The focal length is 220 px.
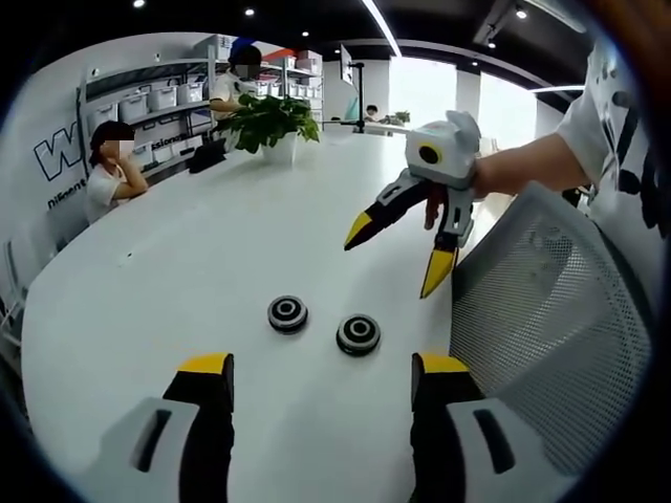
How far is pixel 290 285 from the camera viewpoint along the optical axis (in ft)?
0.935

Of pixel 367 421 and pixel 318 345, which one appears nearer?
pixel 367 421

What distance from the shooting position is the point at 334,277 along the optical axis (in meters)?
0.299

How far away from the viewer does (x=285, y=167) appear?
0.759m

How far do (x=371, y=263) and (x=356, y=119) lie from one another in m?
1.955

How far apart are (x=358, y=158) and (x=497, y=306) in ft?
2.633

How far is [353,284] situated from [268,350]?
5.38 inches

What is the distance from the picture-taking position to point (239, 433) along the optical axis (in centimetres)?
13.5

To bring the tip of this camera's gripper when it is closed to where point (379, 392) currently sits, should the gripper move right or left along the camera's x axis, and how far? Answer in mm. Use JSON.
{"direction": "right", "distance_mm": 39}

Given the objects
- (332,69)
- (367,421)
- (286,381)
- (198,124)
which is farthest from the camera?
(332,69)

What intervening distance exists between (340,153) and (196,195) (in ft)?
2.108

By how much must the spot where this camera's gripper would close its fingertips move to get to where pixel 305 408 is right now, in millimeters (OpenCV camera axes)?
(-27, 76, 46)

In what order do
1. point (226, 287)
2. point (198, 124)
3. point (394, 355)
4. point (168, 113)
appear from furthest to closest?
point (198, 124) > point (168, 113) > point (226, 287) > point (394, 355)

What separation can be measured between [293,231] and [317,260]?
0.097 metres

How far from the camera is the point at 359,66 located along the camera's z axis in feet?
4.800

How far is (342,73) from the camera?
141.6 centimetres

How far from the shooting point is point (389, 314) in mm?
247

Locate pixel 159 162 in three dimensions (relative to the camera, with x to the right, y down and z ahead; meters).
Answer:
(-1.739, -0.935, 1.587)

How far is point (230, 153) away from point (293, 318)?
129.1 centimetres

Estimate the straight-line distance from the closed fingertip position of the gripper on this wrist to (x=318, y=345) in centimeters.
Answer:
10.8

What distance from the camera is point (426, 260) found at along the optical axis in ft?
1.074

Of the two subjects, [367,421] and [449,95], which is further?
[449,95]

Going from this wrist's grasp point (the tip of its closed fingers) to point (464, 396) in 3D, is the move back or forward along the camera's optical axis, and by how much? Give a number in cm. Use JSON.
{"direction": "back", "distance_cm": 5.4}

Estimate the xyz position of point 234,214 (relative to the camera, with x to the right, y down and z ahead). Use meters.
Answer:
(-0.221, -0.093, 0.459)

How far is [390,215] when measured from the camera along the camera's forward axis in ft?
0.829

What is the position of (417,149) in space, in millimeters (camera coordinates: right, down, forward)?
(90, -113, 204)

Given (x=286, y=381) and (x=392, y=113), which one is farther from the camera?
(x=392, y=113)
